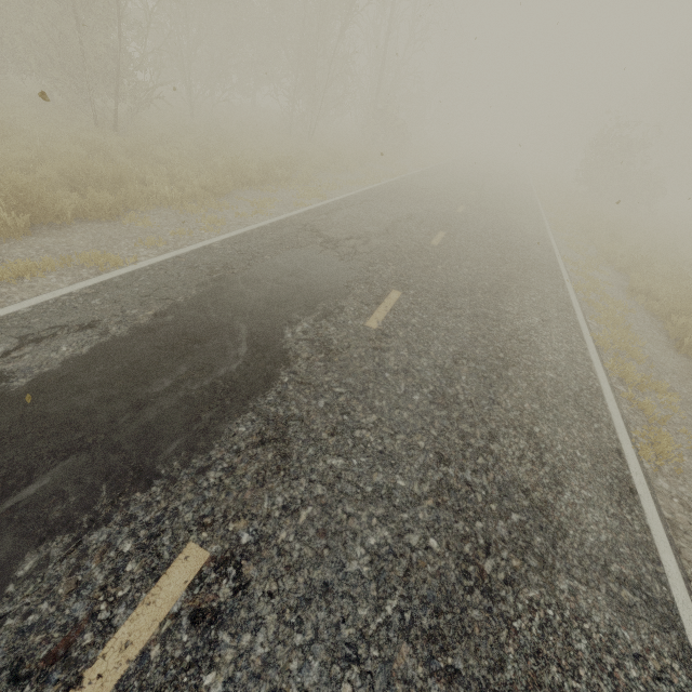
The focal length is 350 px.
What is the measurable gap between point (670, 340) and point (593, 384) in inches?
181

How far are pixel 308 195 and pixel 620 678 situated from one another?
1152 centimetres

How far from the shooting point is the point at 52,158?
26.7ft

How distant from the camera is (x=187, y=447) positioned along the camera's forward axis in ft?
9.65

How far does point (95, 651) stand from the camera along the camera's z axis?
1860 millimetres

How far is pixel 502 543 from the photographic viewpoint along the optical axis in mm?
2893

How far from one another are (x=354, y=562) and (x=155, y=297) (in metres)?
4.07

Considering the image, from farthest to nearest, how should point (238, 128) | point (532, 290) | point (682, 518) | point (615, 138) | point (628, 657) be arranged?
point (615, 138)
point (238, 128)
point (532, 290)
point (682, 518)
point (628, 657)

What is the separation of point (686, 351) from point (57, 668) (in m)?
10.7

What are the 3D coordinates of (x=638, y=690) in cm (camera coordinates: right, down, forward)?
(196, 230, 231)

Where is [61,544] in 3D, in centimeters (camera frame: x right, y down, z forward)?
(-182, 127, 221)

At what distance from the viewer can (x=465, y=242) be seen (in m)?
9.85

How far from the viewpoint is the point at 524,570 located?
2.76 metres

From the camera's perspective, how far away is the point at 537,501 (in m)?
3.33

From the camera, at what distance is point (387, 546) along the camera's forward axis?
104 inches

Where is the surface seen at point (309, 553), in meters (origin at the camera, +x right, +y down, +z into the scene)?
(-0.26, 1.49, 2.48)

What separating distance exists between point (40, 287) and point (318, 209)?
6863 millimetres

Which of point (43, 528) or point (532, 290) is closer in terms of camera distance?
point (43, 528)

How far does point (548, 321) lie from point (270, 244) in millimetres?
5732

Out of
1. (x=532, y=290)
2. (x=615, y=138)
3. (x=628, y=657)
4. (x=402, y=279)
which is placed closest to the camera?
(x=628, y=657)

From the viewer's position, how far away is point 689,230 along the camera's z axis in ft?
79.9

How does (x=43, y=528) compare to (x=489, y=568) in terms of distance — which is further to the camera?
(x=489, y=568)

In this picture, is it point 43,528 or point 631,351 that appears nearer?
point 43,528
